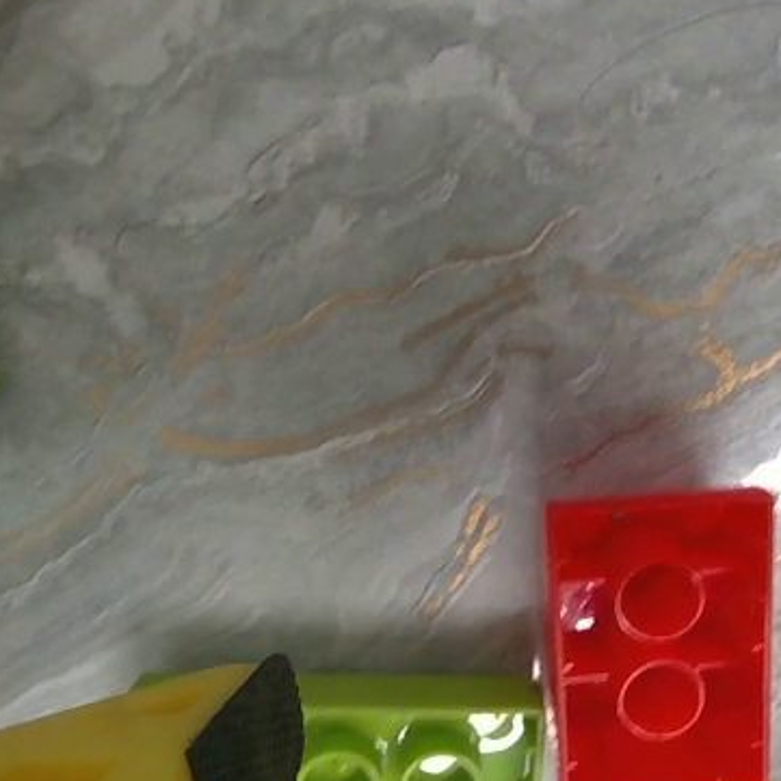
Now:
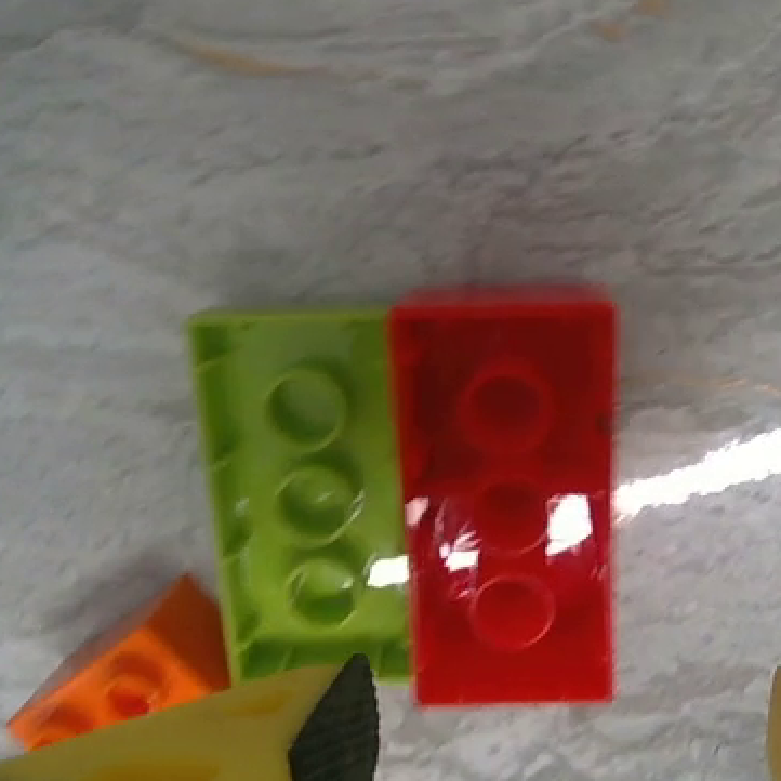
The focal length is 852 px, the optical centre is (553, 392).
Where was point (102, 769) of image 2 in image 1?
on the gripper
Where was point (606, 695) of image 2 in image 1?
moved
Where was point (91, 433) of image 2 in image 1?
out of view
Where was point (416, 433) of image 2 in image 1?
moved
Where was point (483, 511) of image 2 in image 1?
moved
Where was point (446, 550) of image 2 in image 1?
moved
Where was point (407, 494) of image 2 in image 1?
moved
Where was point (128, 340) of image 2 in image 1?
out of view
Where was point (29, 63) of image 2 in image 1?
out of view
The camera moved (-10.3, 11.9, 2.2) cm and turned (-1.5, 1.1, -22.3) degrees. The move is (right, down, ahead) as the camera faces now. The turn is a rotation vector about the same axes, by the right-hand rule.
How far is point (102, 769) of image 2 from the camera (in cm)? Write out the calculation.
Same point in image 1: it moves with the camera, so can't triangulate
Depth by eye ≈ 6.8 cm
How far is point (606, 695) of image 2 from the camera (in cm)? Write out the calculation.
Same point in image 1: it moved, so can't triangulate
Depth by eye ≈ 13.4 cm
